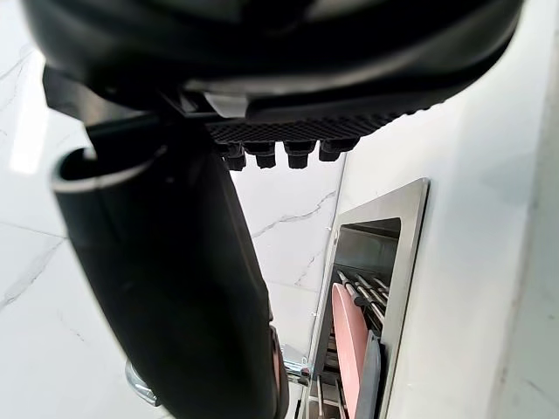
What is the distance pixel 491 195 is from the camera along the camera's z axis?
0.272 feet

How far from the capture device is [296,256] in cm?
62.8

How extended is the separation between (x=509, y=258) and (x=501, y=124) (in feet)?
0.141

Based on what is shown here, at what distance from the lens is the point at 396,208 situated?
0.518 feet

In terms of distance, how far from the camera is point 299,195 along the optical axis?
63.2cm

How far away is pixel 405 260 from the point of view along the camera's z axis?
0.132 meters

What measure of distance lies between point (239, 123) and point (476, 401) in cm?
10.2

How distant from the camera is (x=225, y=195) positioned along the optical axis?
0.063m

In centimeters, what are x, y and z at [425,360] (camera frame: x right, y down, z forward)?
(5.5, 5.7, 10.2)

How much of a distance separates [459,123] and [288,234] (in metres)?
0.533

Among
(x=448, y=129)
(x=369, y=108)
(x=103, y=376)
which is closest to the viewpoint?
(x=369, y=108)

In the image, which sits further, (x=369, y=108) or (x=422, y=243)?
(x=422, y=243)

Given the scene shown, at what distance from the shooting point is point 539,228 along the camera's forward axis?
6.4 cm

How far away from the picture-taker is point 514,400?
2.43 inches

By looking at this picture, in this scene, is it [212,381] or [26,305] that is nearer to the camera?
[212,381]

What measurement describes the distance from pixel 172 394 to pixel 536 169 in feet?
0.347

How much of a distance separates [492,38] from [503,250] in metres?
0.056

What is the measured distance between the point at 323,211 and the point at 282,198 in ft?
0.339

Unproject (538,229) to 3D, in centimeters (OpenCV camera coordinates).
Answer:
(6.3, 0.4, 6.4)

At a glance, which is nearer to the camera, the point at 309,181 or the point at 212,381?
the point at 212,381

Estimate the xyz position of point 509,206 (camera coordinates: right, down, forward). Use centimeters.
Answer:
(6.4, -0.2, 7.5)

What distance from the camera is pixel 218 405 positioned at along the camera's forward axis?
0.214ft

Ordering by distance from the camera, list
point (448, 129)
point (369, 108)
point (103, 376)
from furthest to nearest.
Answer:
point (103, 376)
point (448, 129)
point (369, 108)
